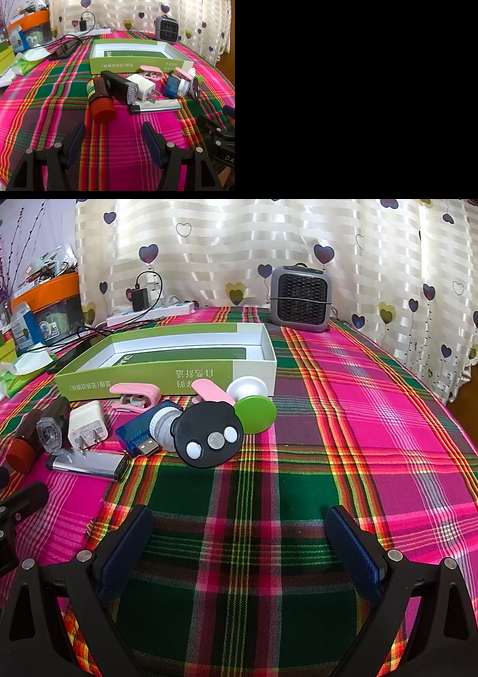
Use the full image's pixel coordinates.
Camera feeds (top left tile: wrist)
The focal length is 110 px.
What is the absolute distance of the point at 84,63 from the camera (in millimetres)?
237

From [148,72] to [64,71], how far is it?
0.582ft

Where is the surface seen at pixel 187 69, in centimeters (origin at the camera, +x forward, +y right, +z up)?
(21.2, 17.1, 6.2)

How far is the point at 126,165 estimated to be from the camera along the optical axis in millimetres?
89

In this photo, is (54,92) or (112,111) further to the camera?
(54,92)

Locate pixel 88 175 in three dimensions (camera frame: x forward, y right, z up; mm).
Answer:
(79, -27, -78)

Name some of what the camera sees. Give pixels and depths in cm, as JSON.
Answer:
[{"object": "black flashlight", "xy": [120, 87], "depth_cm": 13.1}, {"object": "power strip", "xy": [92, 32], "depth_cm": 48.4}, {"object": "pink clip", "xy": [151, 71], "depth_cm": 18.5}, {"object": "phone", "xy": [64, 50], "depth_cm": 29.9}, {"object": "white plug adapter", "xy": [144, 87], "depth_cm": 14.3}, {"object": "silver lighter", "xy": [156, 107], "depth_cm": 13.4}]

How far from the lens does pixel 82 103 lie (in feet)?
0.481

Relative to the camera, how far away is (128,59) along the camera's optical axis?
0.601ft

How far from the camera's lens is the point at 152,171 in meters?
0.082

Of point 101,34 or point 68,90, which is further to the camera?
point 101,34

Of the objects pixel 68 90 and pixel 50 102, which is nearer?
pixel 50 102

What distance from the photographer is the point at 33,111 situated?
0.427 feet

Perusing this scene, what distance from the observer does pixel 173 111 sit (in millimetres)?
139

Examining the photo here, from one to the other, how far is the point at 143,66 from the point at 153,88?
5.3 centimetres

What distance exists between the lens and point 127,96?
12.7 cm

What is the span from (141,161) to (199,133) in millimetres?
93

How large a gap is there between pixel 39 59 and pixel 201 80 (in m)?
0.424
